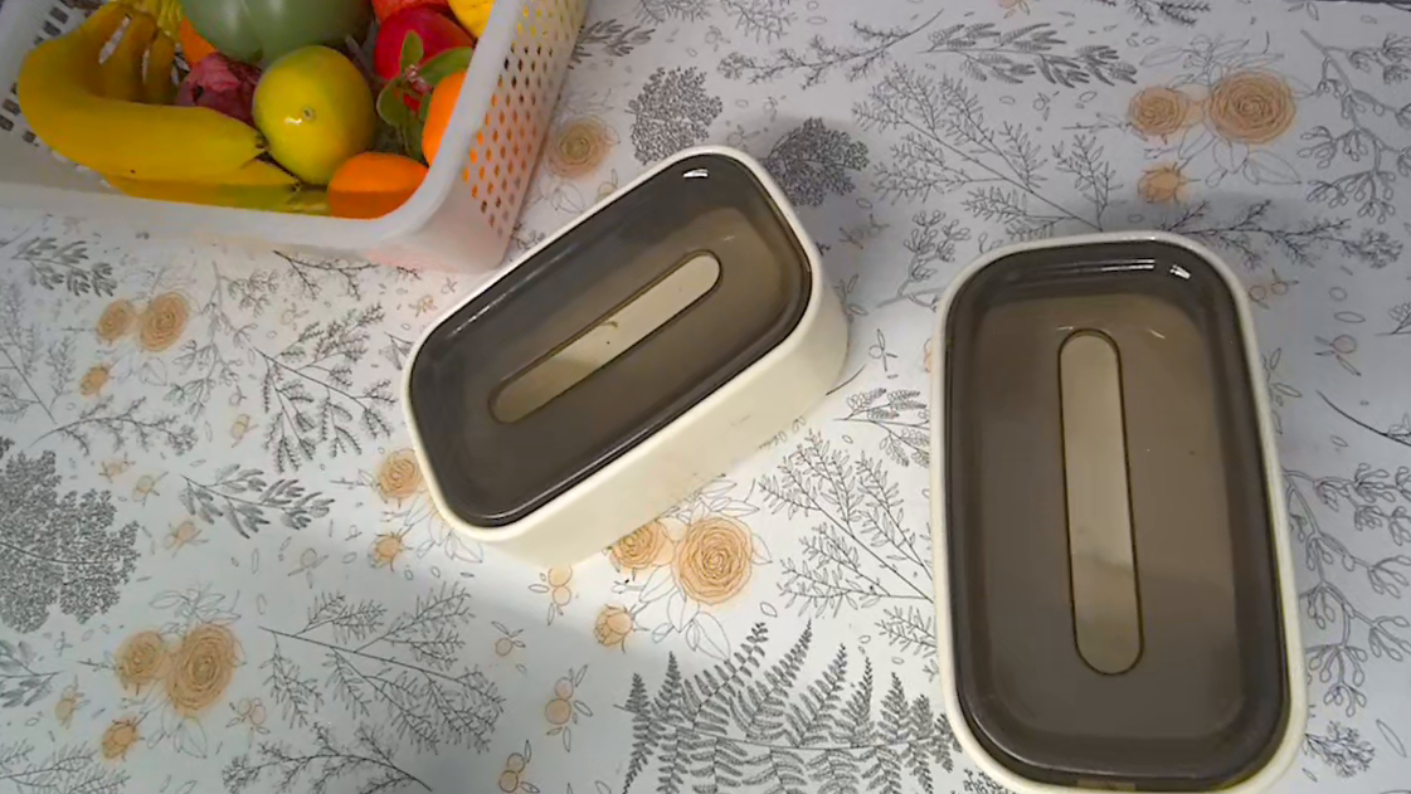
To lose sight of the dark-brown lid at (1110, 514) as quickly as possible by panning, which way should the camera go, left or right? Left
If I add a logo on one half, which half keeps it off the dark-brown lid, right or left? Left
